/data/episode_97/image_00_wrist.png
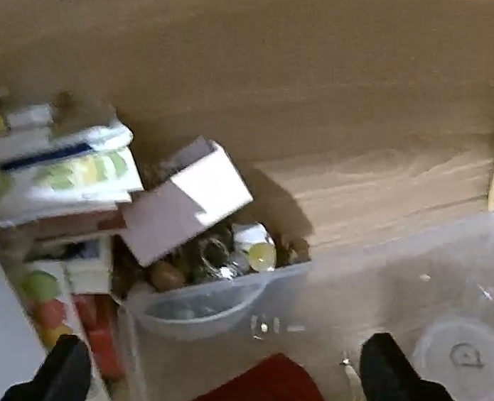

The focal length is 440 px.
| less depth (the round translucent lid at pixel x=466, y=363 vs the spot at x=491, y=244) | the round translucent lid at pixel x=466, y=363 |
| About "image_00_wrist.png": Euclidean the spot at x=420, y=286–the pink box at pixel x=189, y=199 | 7.1 inches |
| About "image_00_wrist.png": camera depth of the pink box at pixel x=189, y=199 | 9.1 inches |
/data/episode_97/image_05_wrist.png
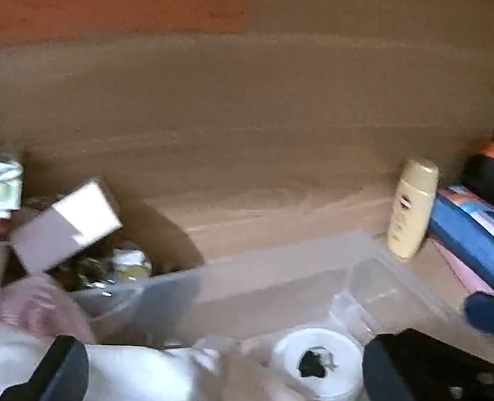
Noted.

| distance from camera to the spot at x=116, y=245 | 12.4 inches |
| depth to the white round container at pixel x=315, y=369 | 9.9 inches |
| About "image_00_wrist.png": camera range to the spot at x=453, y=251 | 11.4 inches |
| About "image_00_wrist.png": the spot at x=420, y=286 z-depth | 11.7 inches |
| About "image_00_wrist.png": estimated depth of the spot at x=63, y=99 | 9.7 inches |
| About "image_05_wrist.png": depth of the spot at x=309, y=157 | 15.7 inches |
